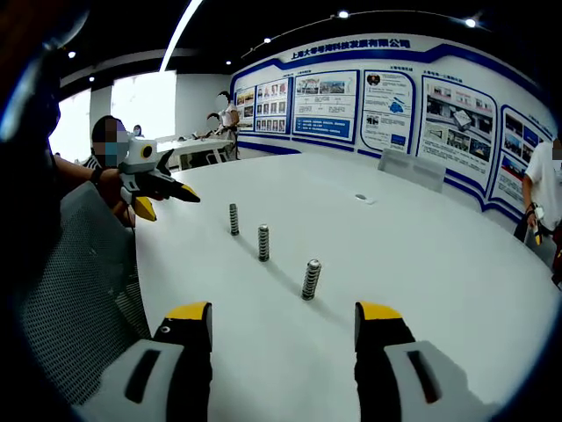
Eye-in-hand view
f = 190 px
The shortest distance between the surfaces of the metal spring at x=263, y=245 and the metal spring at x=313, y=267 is 3 inches.
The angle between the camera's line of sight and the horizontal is 26 degrees.
